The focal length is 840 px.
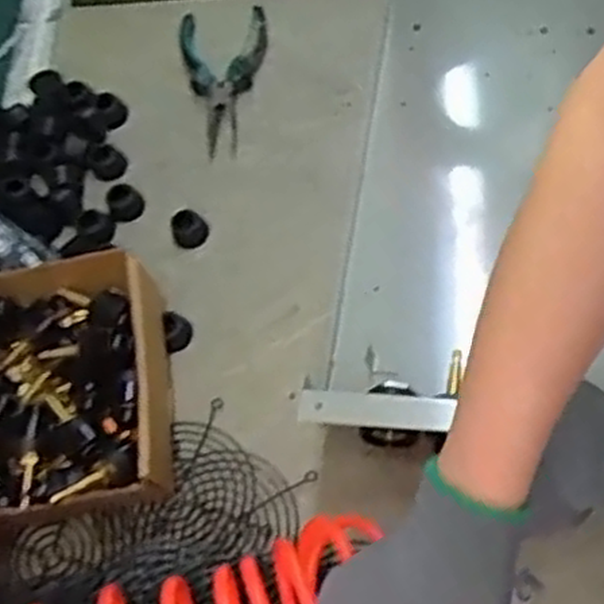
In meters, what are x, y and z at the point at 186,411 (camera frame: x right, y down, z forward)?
(-0.081, 0.082, 0.640)

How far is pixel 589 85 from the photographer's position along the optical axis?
364 mm

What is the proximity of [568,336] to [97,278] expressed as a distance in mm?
395

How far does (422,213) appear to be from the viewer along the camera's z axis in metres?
0.658

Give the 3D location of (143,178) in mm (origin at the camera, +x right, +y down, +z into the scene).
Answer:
(-123, -98, 737)

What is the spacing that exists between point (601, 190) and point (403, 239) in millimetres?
295

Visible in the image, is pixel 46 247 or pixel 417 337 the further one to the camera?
pixel 46 247

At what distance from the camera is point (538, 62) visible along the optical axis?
0.705 metres

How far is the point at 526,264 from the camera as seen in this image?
372 mm

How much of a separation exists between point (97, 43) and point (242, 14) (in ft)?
0.432

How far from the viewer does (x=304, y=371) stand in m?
0.639

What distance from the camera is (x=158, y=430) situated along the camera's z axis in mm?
588

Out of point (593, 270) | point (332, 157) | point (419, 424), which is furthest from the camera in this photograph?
point (332, 157)

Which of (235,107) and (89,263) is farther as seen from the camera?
(235,107)

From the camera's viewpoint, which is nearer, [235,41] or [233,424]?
[233,424]

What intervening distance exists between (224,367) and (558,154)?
13.87 inches

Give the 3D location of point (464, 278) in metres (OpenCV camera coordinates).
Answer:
(0.126, -0.018, 0.641)

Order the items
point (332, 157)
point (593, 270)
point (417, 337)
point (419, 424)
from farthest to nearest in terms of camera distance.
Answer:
point (332, 157)
point (417, 337)
point (419, 424)
point (593, 270)

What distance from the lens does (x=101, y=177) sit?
2.472 ft

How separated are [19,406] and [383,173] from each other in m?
0.320

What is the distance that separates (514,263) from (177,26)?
0.523m

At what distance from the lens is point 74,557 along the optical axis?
605 mm

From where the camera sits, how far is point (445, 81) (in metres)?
0.707
